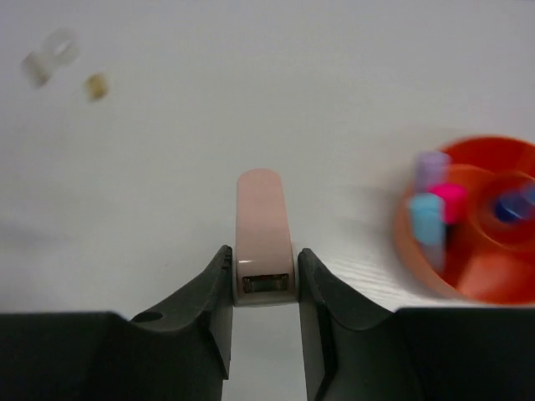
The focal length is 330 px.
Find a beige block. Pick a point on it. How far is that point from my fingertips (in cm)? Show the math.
Where the fingertips would meet: pixel (267, 254), depth ≈ 14.9 cm
Beige block: pixel (97, 86), depth ≈ 48.0 cm
Forward = object depth − fingertip depth = 48.0 − 14.9 = 33.1 cm
Right of the fingertips ≈ -25.5 cm
Down from the fingertips ≈ -19.5 cm
Total distance = √(forward² + right² + down²) = √(33.1² + (-25.5)² + (-19.5)²) = 46.1 cm
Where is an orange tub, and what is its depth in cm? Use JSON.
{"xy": [415, 251], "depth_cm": 29.2}
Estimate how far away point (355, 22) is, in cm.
45.1
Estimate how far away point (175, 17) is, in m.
0.503
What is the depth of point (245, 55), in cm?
46.6
